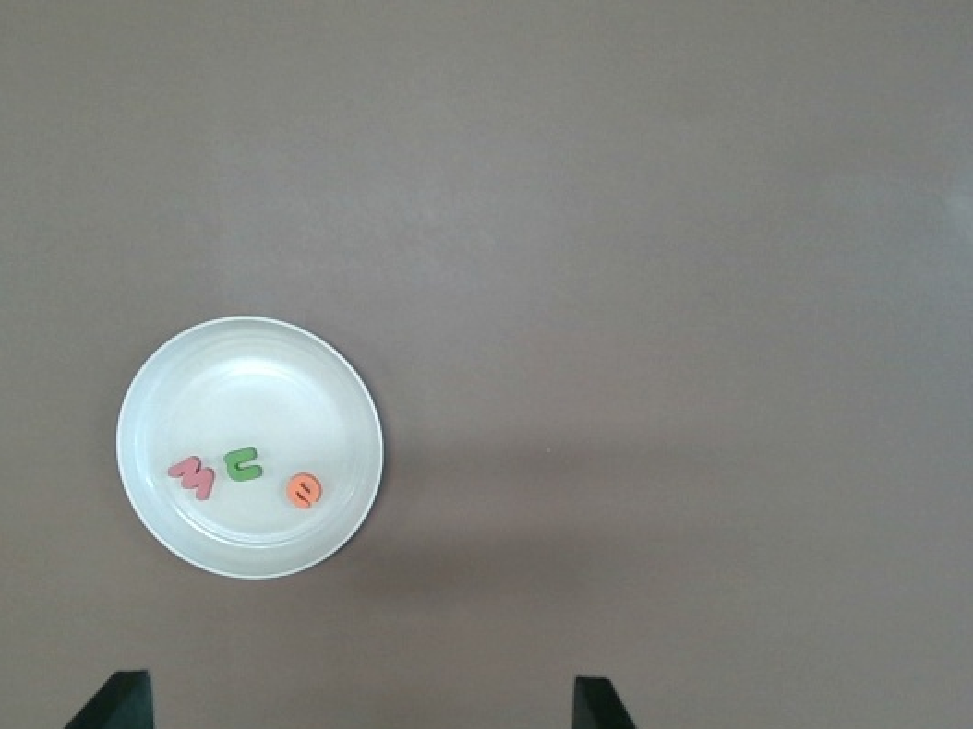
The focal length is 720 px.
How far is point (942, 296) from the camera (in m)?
0.53
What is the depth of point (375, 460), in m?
0.53
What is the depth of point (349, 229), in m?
0.53
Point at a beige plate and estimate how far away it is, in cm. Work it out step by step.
Pixel: (257, 366)
Edges: (117, 448), (383, 448)
Apparent size = 383 − 117 = 266 px
Physical size ≈ 19.8 cm
Distance = focal length × physical size / apparent size = 720 × 19.8 / 266 = 53.6 cm
